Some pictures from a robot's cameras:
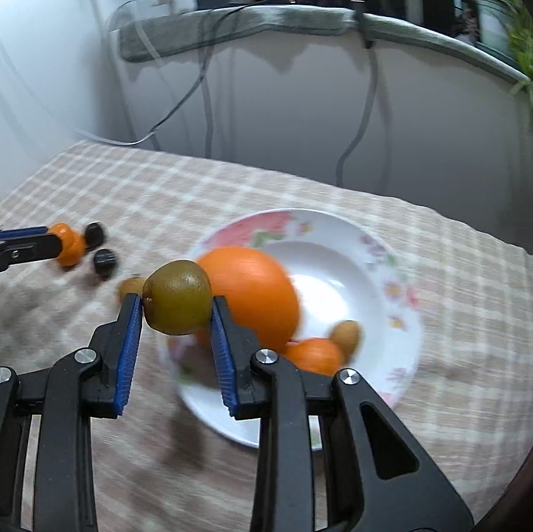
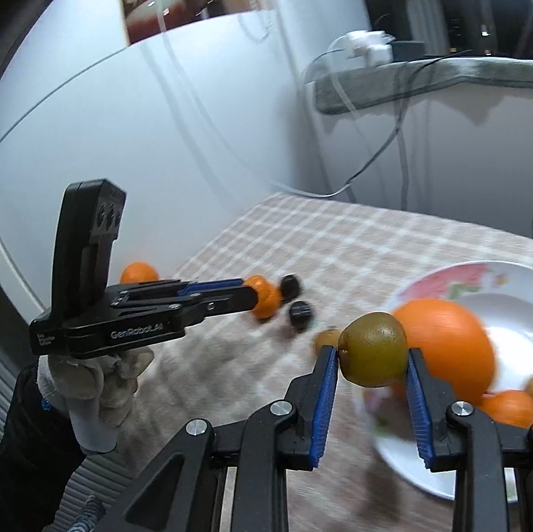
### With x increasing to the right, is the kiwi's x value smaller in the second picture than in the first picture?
No

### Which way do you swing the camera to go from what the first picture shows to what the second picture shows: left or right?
Left

